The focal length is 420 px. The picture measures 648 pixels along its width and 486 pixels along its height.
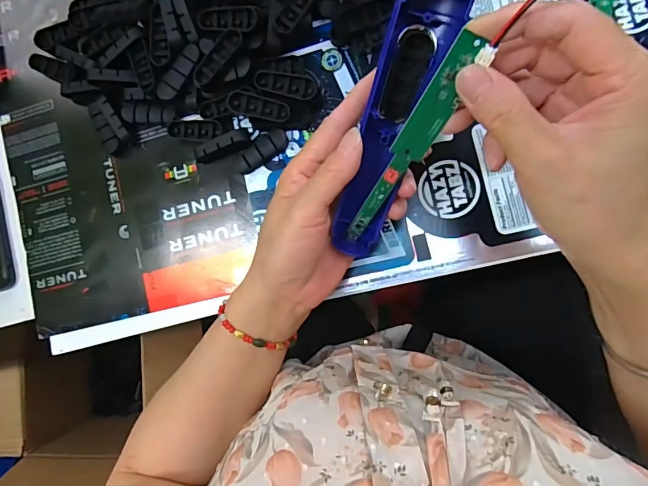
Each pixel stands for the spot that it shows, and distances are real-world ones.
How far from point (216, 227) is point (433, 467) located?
0.234 meters

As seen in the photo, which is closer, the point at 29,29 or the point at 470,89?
the point at 470,89

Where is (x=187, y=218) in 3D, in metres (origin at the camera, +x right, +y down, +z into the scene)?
(-0.116, -0.020, 0.349)

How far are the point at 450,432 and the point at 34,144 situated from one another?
1.354 feet

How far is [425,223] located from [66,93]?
0.325 metres

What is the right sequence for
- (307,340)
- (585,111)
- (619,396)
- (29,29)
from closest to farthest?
(585,111)
(619,396)
(29,29)
(307,340)

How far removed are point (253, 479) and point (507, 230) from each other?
0.234 metres

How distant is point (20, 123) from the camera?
1.247ft

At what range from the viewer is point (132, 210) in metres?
0.358

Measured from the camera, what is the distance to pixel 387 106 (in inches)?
10.12

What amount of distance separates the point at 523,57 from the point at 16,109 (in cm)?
42.0

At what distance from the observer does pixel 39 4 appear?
0.376m

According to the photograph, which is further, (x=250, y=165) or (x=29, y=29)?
(x=29, y=29)

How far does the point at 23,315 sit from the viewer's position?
364 millimetres

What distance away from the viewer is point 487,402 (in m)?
0.241

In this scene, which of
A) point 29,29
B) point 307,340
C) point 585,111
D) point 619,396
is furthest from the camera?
point 307,340

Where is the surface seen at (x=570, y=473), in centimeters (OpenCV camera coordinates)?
(10.9, 10.3, 19.3)

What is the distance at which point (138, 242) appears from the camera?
0.356 meters

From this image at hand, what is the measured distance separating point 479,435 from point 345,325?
34.8 cm

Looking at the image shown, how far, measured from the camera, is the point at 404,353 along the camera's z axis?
327mm

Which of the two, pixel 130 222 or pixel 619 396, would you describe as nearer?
pixel 619 396

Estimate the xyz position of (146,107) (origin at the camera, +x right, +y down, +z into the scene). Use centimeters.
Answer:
(-15.0, -11.3, 34.9)

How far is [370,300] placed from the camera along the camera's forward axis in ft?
2.989
